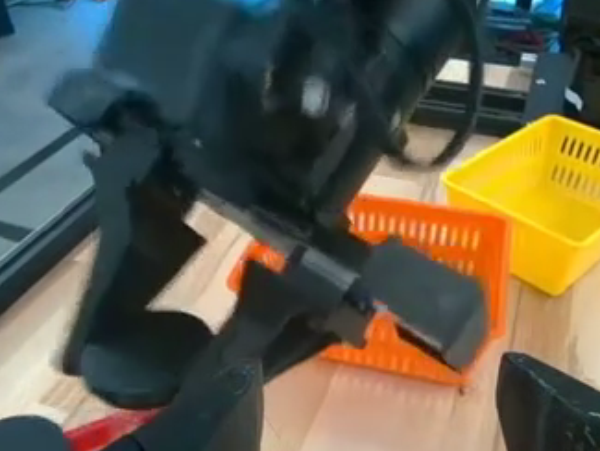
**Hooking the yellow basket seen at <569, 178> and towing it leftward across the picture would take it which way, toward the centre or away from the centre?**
toward the centre

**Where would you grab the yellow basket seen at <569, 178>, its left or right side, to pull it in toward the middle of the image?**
left

